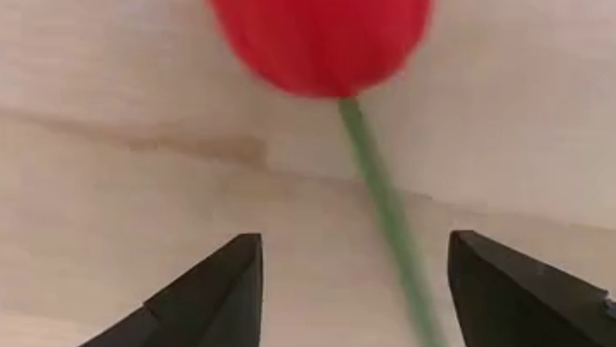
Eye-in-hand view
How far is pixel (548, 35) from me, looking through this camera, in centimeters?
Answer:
about 11.1 cm
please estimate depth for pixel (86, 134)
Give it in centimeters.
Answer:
about 11.3 cm
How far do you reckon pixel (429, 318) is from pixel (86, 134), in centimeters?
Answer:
about 9.3 cm
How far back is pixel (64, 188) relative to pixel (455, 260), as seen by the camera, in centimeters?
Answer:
about 2.1 cm
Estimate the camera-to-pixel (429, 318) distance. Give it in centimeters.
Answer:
about 14.1 cm
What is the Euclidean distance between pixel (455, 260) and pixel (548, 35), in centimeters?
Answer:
about 5.0 cm
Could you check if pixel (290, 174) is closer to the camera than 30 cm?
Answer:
yes
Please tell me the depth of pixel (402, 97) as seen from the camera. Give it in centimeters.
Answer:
about 11.4 cm
